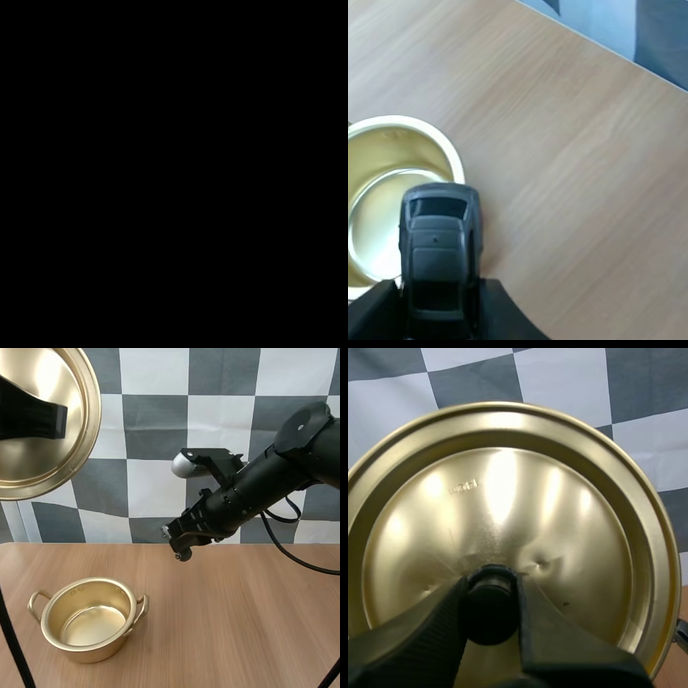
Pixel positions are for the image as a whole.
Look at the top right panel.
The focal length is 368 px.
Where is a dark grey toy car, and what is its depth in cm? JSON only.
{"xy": [439, 267], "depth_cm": 10.4}
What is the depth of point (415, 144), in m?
0.360
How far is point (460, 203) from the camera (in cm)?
10.9
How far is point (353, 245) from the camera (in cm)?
37.3
